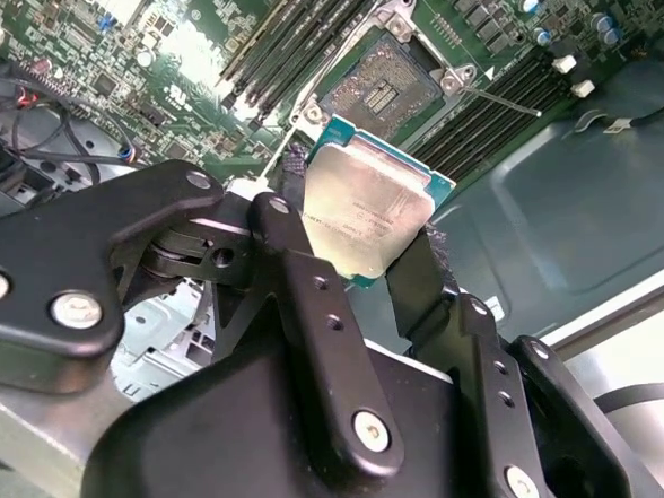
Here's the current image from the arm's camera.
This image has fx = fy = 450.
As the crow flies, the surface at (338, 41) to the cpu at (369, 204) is 157 mm.
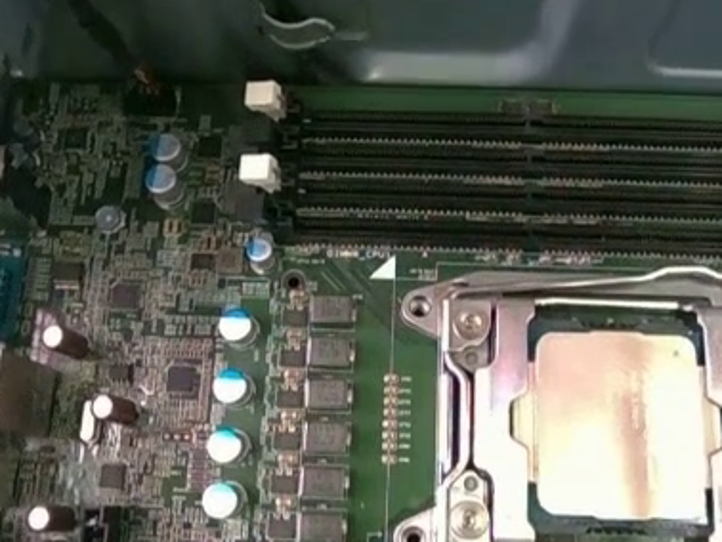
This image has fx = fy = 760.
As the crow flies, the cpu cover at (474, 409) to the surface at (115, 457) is 87 mm.
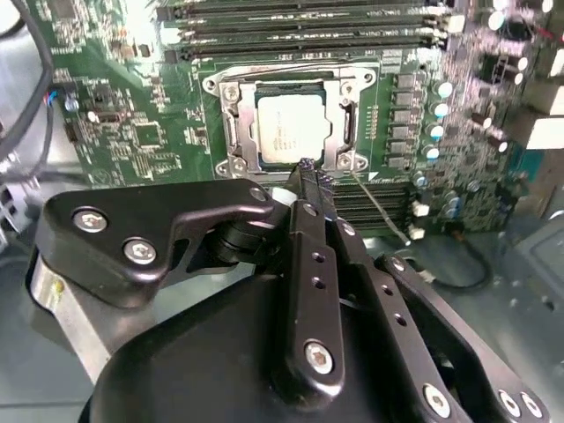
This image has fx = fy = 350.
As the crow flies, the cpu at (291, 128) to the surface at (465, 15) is 114 mm.
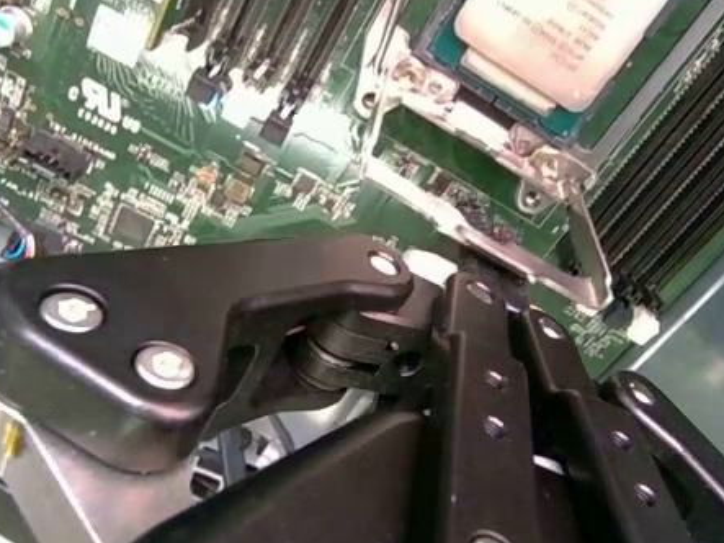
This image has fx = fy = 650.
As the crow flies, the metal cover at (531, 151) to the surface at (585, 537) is 125 mm.
